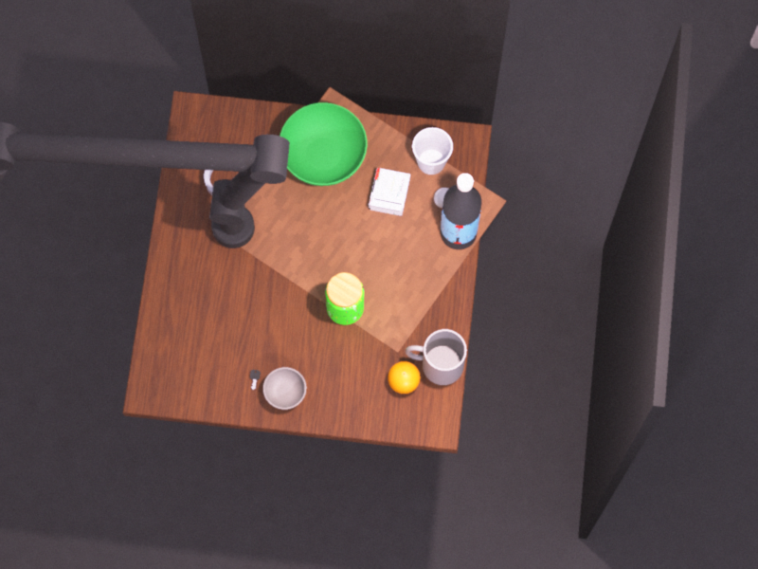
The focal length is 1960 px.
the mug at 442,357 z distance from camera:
3.95 meters.
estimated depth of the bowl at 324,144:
4.09 meters.
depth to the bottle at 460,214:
3.83 meters.
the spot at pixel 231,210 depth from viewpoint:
3.84 meters.
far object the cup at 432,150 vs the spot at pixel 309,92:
The spot at pixel 309,92.
